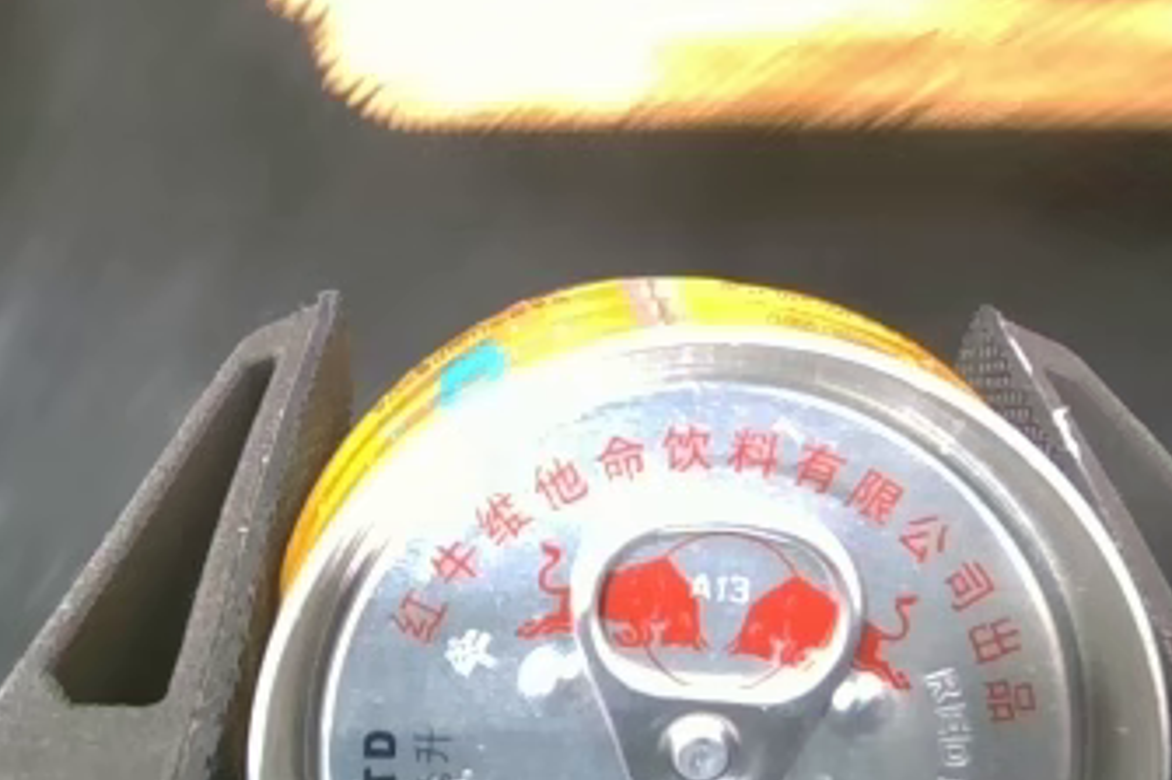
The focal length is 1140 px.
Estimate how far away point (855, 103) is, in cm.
24.7
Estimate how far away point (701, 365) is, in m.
0.080
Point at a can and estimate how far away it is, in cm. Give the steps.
Location: (708, 722)
Edges: (271, 645), (1152, 645)
Span in the image = 1152 − 271 = 881 px
True span ≈ 6.3 cm
Depth = focal length × true span ÷ span in the image = 1140 × 6.3 ÷ 881 = 8.2 cm
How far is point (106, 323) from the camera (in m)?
0.257
